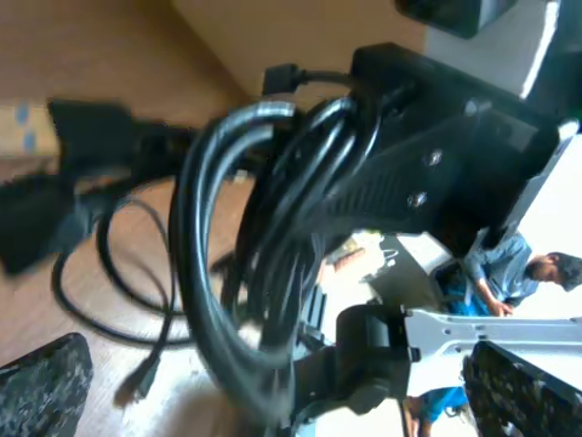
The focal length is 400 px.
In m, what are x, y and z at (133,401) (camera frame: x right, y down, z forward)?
(-0.131, 0.152, 0.324)

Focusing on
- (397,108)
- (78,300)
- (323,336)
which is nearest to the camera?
(397,108)

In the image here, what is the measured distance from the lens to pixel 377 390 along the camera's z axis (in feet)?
1.156

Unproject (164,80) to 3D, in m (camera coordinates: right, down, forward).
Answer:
(-0.199, -0.216, 0.614)

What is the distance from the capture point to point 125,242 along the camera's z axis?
39.9cm

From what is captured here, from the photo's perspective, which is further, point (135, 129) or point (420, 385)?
point (420, 385)

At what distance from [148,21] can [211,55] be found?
0.518 feet

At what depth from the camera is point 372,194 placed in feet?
0.513

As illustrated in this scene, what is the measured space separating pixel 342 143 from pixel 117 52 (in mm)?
545

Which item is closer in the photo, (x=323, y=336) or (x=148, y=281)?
(x=148, y=281)

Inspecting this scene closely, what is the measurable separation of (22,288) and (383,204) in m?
0.290

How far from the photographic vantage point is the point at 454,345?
0.357 meters

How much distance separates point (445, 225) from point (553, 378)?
11.4 centimetres

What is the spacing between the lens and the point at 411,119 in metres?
0.154

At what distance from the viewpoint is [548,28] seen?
0.491 ft

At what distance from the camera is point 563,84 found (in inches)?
7.98

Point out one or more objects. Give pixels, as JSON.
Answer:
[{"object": "USB plug", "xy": [22, 128]}]

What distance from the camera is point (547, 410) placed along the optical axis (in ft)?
0.232
